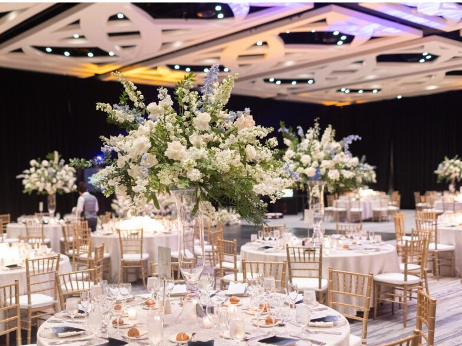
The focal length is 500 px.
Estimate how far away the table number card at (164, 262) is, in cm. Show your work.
Edge pixels: (164, 246), (164, 278)
Real size ≈ 20.8 cm
Size in the image = 278 − 246 = 32 px
Distance = focal length × real size ÷ size in the image = 500 × 20.8 ÷ 32 = 325.0 cm
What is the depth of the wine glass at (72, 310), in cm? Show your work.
Edge pixels: (73, 297), (72, 320)
Real size ≈ 14.9 cm
Size in the image = √((73 − 72)² + (320 − 297)²) = 23 px
Distance = focal length × real size ÷ size in the image = 500 × 14.9 ÷ 23 = 323.9 cm
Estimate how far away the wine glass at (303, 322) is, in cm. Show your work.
Edge pixels: (302, 303), (302, 337)
Real size ≈ 19.1 cm
Size in the image = 337 − 303 = 34 px
Distance = focal length × real size ÷ size in the image = 500 × 19.1 ÷ 34 = 280.9 cm
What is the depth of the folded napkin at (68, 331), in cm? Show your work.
Edge pixels: (52, 332), (85, 330)
Real size ≈ 19.5 cm
Size in the image = √((85 − 52)² + (332 − 330)²) = 33 px
Distance = focal length × real size ÷ size in the image = 500 × 19.5 ÷ 33 = 295.5 cm
